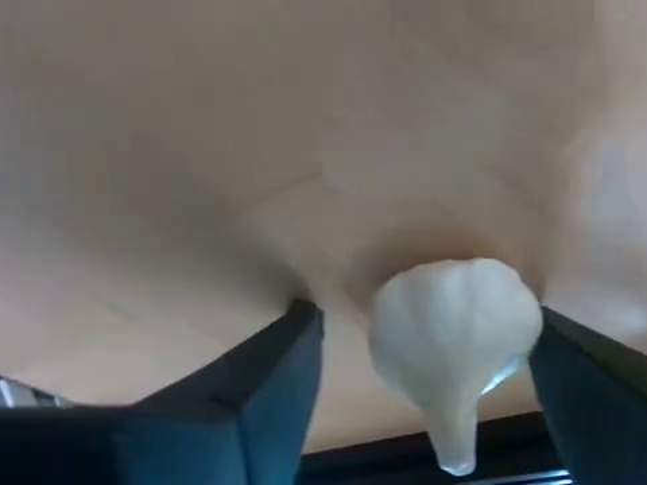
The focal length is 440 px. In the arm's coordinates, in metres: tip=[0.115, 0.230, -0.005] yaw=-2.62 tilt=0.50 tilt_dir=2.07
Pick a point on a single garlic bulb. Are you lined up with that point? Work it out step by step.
Single garlic bulb: pixel (457, 336)
Spot straight below the gripper: (430, 319)
Gap right in the picture ≈ 0.003 m
Gap up in the picture ≈ 0.021 m, ignoring height (the point only appears below the landing spot because of the viewpoint)
Picture right, in the arm's axes = (cos(yaw), sin(yaw)) = (cos(-2.62), sin(-2.62)) = (-0.867, -0.498)
Picture up, in the arm's axes = (-sin(yaw), cos(yaw)) = (0.498, -0.867)
Move = gap right × picture right + gap up × picture up = 0.003 × (-0.867, -0.498) + 0.021 × (0.498, -0.867) = (0.008, -0.020) m
Goal = tip + move = (0.115, 0.230) + (0.008, -0.020) = (0.123, 0.210) m
Length of the move = √(0.008² + (-0.020)²) = 0.022 m
Lined up (within 0.02 m)? 0.022 ≥ 0.02, so no
